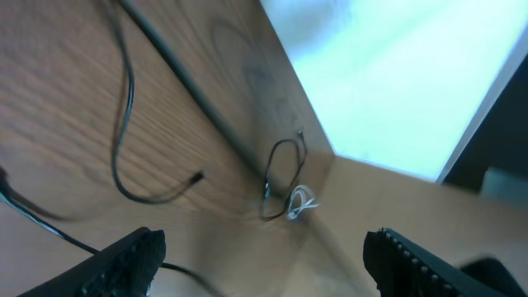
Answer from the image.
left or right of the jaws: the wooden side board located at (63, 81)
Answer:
left
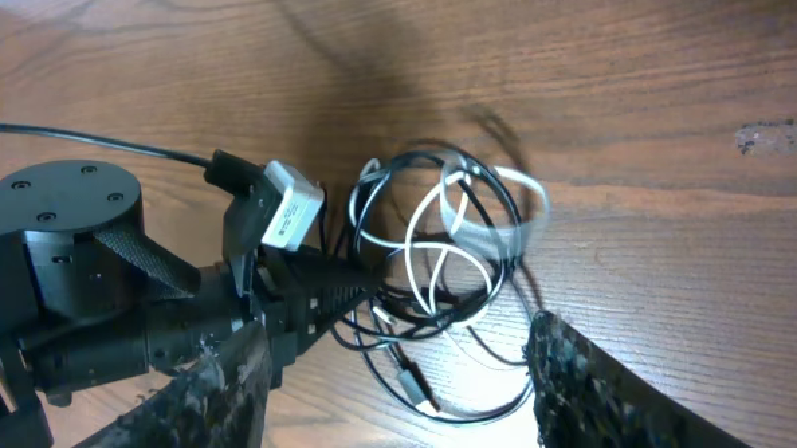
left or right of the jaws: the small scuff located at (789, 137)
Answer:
right
